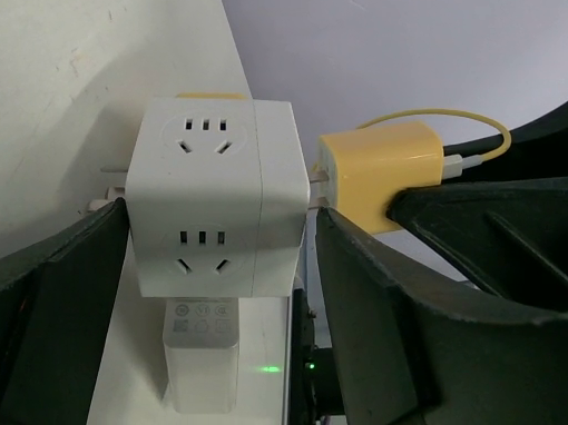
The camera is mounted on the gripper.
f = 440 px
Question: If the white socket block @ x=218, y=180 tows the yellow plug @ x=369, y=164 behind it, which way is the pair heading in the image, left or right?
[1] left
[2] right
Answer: 1

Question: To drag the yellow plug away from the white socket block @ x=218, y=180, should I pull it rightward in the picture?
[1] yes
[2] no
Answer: 1

